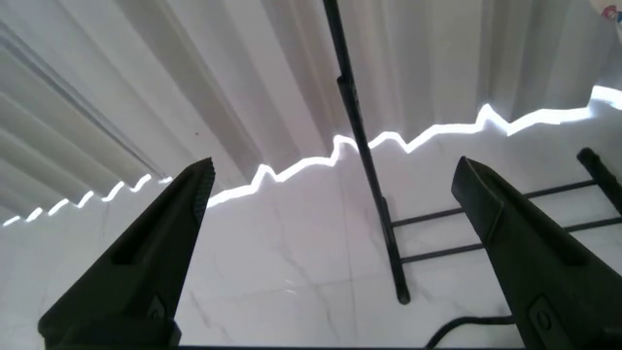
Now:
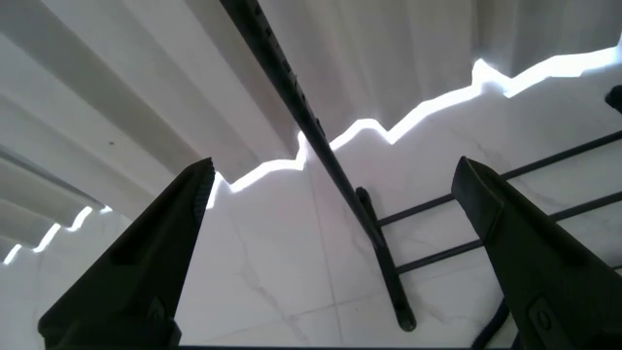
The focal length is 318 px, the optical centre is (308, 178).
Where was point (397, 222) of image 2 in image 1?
[406, 225]
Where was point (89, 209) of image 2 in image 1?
[149, 177]
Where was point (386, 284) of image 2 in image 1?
[391, 269]
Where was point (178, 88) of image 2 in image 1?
[255, 100]
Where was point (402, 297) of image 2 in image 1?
[403, 280]
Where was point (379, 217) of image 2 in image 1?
[392, 219]
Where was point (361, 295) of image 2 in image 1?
[371, 275]
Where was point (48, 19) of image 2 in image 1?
[182, 44]
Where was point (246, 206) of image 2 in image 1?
[286, 197]
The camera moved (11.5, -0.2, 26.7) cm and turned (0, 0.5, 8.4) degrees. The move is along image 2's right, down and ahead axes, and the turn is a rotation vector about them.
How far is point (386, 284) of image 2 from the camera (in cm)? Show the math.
Same point in image 1: (391, 269)
Lens distortion: small
With the camera's turn undone = (391, 269) rotated by (0, -0.5, -8.4) degrees = (400, 256)
Disparity in y = 256 - 284 = -28 px
Pixels from centre = 256 - 178 = 78 px
Depth = (focal length * move down - pixels from centre * move ahead) / disparity = (318 * (-0.2) - 78 * 26.7) / (-28) = (-63.6 - 2082.6) / (-28) = -2146.2 / (-28) = 76.6 cm
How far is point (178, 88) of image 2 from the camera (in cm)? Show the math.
Same point in image 1: (255, 100)
Lens distortion: small
With the camera's turn undone = (255, 100) rotated by (0, -0.5, -8.4) degrees = (241, 109)
Disparity in x = 241 - 178 = 63 px
Pixels from centre = 241 - 308 = -67 px
Depth = (focal length * move right - pixels from centre * move ahead) / disparity = (318 * 11.5 - (-67) * 26.7) / 63 = (3657 - (-1788.9)) / 63 = 5445.9 / 63 = 86.4 cm
